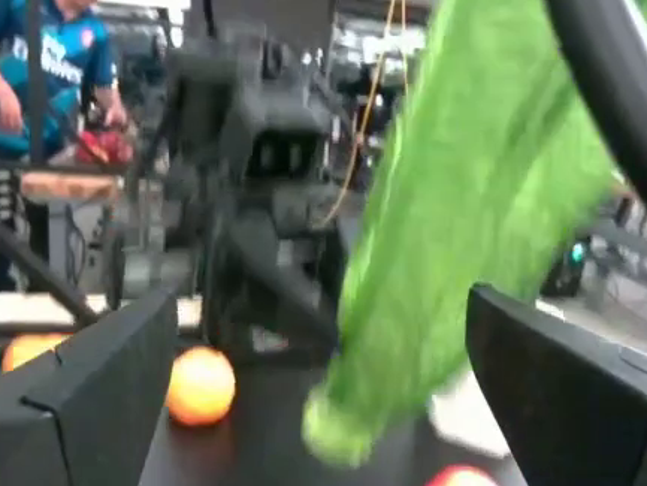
Query: So how far is the surface at x=212, y=420 from the surface at x=365, y=5? Round it. Tell me briefly.
Result: About 15 ft.
Query: What depth does the camera see the surface at x=224, y=80 at? Round it. Tell me briefly.
Result: Around 1 ft.
Query: Need the farther of the surface at x=29, y=39 and the surface at x=638, y=248 from the camera. Answer in a sentence.
Result: The surface at x=638, y=248 is deeper.
Query: Can you tell how far the surface at x=365, y=5 is from the camera? Round it. Answer in a sentence.
Result: Its depth is about 14 ft.
Query: Tell me by how much the surface at x=212, y=420 is farther from the camera than the surface at x=369, y=361. Round it. Answer in a sentence.
Result: That's about 1 ft.
Query: What depth does the camera see the surface at x=57, y=44 at? Round it. Tell me briefly.
Result: Approximately 5 ft.
Query: Work out how far the surface at x=369, y=361 is from the surface at x=57, y=44. Round it. Tell me briefly.
Result: 6 ft or so.
